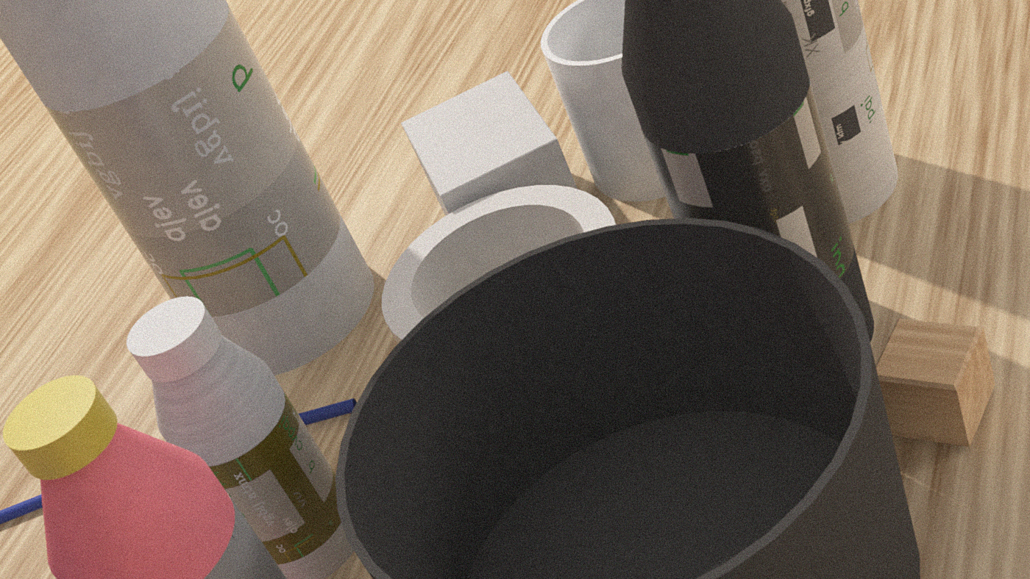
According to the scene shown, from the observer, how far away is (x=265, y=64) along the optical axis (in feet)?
3.053

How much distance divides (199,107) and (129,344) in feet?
0.417

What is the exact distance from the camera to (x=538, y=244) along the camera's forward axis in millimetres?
636

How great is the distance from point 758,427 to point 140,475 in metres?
0.227

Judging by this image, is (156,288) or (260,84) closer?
(260,84)

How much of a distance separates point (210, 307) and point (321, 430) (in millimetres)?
77

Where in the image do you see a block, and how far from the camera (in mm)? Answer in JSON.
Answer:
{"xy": [935, 380], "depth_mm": 491}

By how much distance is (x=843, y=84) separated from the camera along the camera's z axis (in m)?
0.578

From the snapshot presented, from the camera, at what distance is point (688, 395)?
55.2cm

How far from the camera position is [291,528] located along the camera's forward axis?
1.794ft

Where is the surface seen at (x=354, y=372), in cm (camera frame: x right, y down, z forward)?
(-7.2, 3.8, 65.6)

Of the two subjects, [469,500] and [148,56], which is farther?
[148,56]

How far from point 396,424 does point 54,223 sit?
0.444 meters

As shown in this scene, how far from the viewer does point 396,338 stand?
589 millimetres

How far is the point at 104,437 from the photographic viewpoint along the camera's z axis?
0.427m

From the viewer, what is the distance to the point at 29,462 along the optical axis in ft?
1.386

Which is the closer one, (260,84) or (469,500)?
(469,500)

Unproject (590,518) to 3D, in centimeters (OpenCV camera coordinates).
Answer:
(2.8, 8.4, 53.5)
